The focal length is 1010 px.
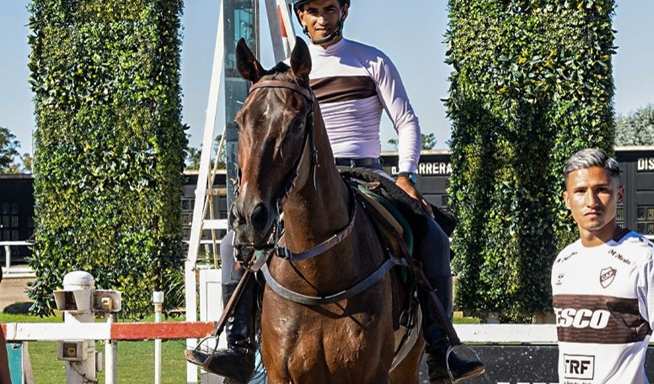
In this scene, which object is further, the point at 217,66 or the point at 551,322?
the point at 551,322

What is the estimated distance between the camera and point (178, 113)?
35.2ft

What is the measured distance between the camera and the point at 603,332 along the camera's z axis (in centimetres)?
356

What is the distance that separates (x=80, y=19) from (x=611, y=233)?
8.14 meters

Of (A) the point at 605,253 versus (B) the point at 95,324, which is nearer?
(A) the point at 605,253

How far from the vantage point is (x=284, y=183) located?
3749 mm

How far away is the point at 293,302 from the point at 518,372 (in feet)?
9.07

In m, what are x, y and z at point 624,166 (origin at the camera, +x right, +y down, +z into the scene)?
(6.31, -0.53, 21.45)

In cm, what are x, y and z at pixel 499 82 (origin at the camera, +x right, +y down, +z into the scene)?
(180, -114, 1054)

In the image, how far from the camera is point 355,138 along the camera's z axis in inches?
204

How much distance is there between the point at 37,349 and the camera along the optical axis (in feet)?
43.9

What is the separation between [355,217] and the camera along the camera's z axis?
175 inches

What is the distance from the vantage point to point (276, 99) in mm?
3861

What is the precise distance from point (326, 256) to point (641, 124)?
55708mm

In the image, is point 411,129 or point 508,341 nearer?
point 411,129

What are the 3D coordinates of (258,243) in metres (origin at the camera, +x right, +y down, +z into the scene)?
(-0.24, 0.18, 3.52)

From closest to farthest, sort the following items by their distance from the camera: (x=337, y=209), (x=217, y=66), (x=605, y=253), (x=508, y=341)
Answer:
1. (x=605, y=253)
2. (x=337, y=209)
3. (x=508, y=341)
4. (x=217, y=66)

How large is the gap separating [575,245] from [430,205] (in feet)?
5.28

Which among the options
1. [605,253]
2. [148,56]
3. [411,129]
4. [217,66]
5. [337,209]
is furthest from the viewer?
[148,56]

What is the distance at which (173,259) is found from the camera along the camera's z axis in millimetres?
10844

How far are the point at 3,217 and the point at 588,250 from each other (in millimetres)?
23003

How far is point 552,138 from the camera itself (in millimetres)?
10520

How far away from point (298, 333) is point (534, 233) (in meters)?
6.86
